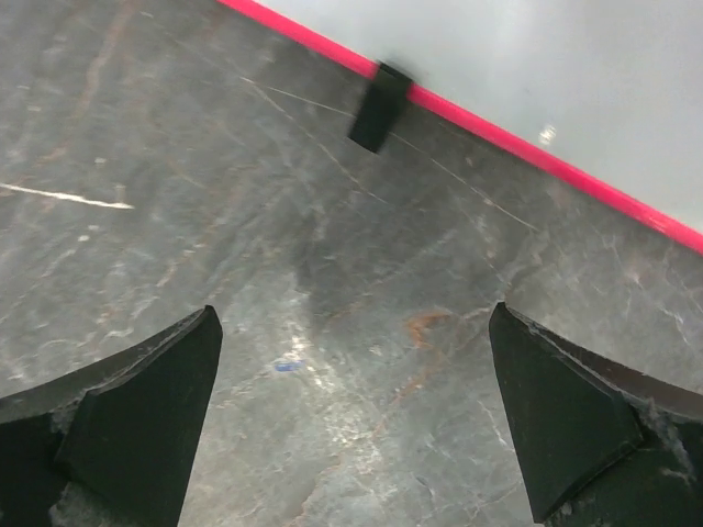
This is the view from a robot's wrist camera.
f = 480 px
Q1. How far to the left or right of where the gripper is pointing is the glossy whiteboard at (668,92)?
A1. 3.6 inches right

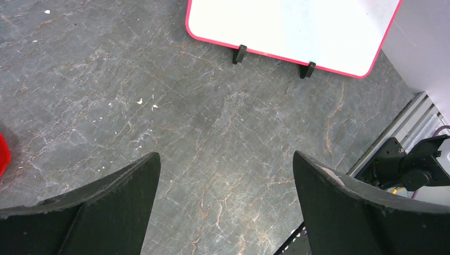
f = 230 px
Q2. How far to the left or right of where the gripper is pointing is the whiteboard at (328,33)?
A2. 8.1 inches right

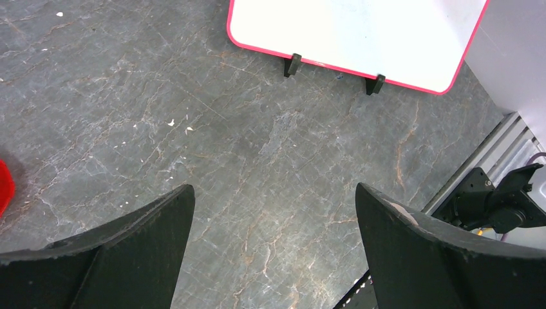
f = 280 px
Q3. How far to the left or right of where the gripper is pointing is the whiteboard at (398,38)?
A3. 8.0 inches right

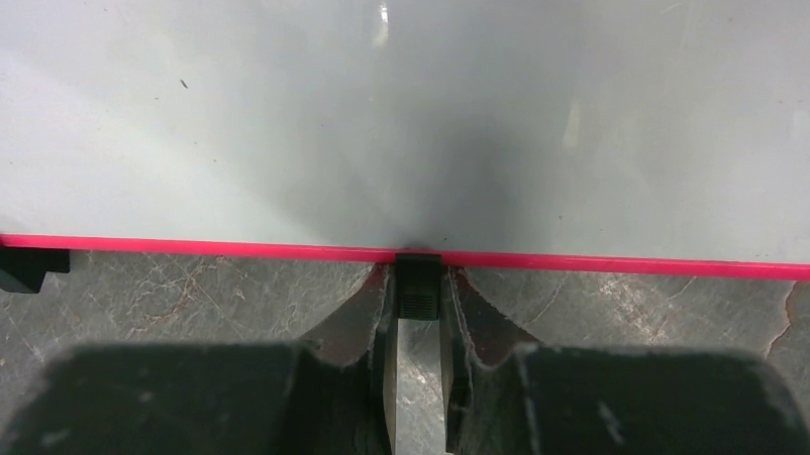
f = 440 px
Q4. How far to the left or right of where the gripper is pointing is the glossy whiteboard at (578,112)?
A4. 1.4 inches right

